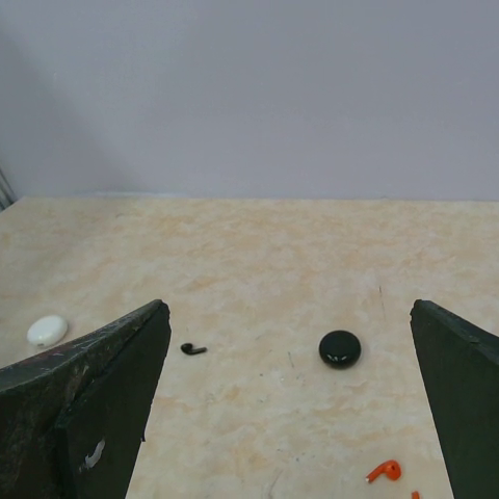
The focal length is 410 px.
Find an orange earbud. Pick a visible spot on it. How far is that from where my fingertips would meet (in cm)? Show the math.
Where the fingertips would meet: pixel (293, 308), depth ≈ 14.9 cm
Orange earbud: pixel (390, 468), depth ≈ 36.4 cm
Ahead = object depth − fingertip depth = 36.4 − 14.9 = 21.5 cm
Right of the fingertips ≈ 8.2 cm
Down from the fingertips ≈ 17.4 cm
Straight-line distance = √(ahead² + right² + down²) = √(21.5² + 8.2² + 17.4²) = 28.8 cm
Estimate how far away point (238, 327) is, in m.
0.533
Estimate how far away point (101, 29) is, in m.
0.668
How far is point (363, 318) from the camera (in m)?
0.522
